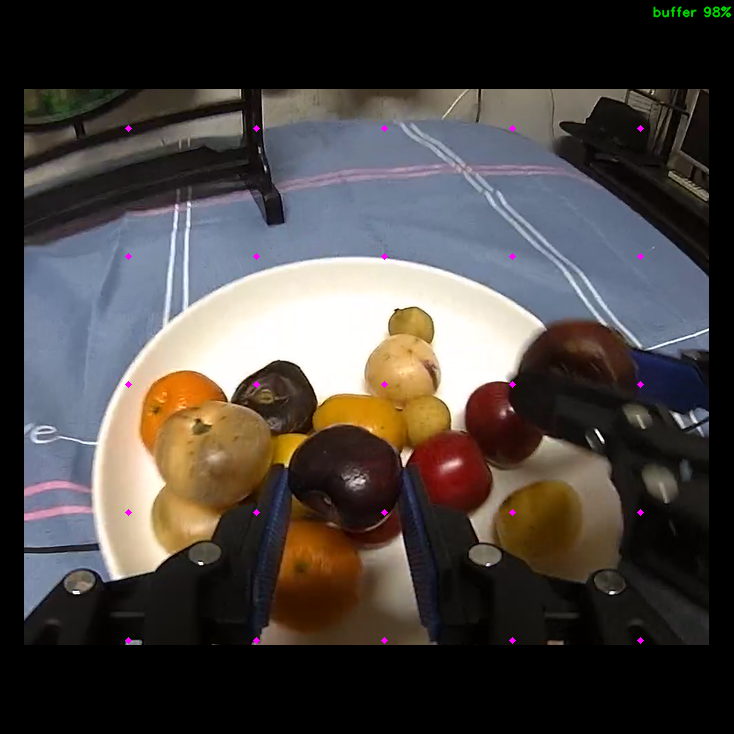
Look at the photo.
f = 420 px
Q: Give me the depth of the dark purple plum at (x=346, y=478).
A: Around 105 mm.
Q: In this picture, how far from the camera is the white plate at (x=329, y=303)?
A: Around 261 mm.
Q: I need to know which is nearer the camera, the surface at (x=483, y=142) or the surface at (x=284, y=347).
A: The surface at (x=284, y=347).
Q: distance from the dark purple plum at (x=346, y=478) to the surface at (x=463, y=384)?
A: Around 147 mm.
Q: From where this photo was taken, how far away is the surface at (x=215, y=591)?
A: Around 68 mm.
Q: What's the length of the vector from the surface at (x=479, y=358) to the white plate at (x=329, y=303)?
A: Around 98 mm.
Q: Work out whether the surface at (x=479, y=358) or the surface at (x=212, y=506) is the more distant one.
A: The surface at (x=479, y=358).
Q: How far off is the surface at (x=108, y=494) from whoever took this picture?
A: Around 153 mm.
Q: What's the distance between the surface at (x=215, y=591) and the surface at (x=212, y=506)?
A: Around 79 mm.
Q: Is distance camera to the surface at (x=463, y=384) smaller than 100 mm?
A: No.
